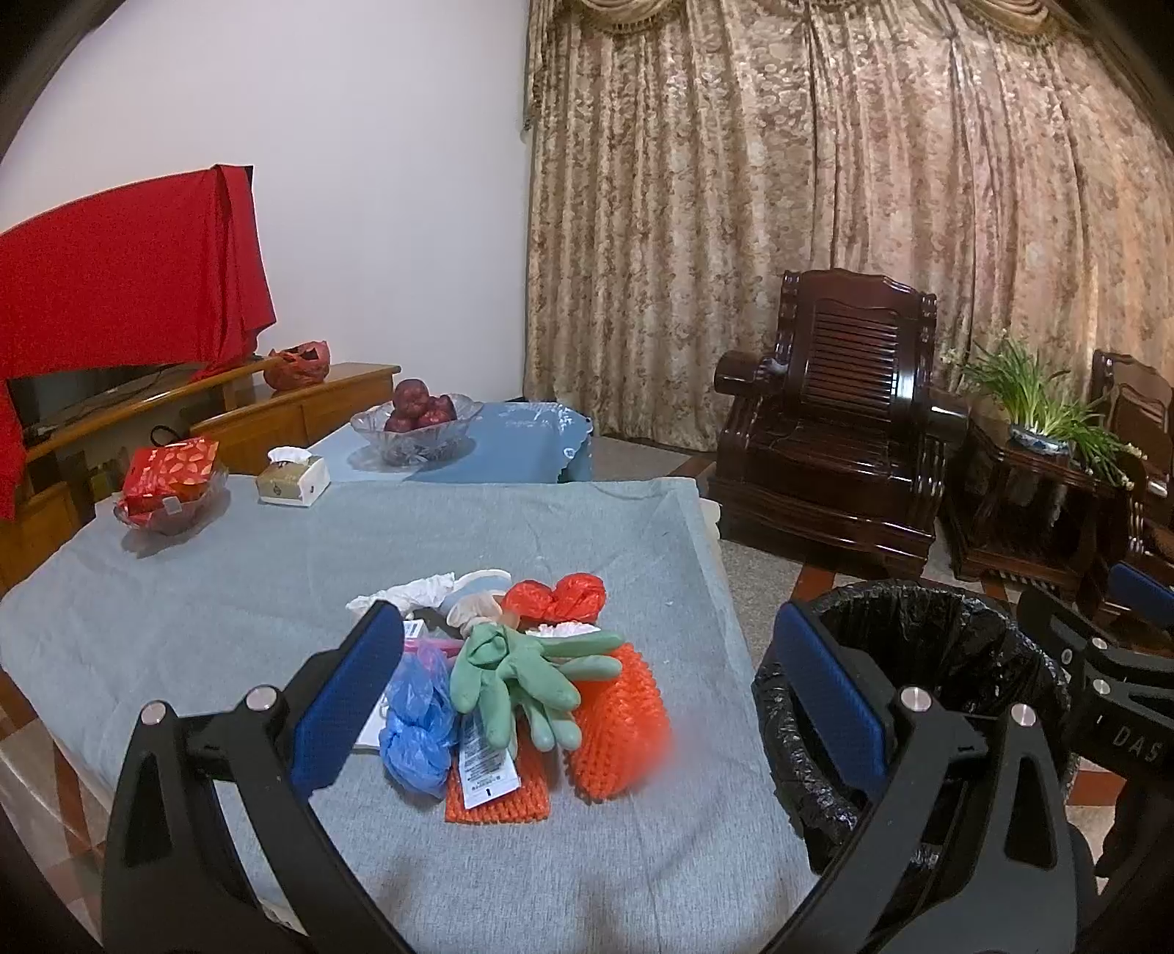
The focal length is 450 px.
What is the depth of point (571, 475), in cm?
121.9
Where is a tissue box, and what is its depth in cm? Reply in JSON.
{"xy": [291, 478], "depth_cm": 62.4}
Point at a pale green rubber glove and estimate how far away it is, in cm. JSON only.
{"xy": [513, 672], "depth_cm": 27.8}
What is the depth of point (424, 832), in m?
0.212
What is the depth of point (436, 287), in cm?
205.2
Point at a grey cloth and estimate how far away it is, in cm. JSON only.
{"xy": [221, 587], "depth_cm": 42.4}
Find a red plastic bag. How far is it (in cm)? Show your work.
Location: (558, 595)
Opposite edges: (500, 605), (606, 596)
Size in the image = √((606 - 500)² + (605 - 596)²) = 106 px
Physical size ≈ 9.2 cm
Depth = focal length × physical size / size in the image = 450 × 9.2 / 106 = 39.1 cm
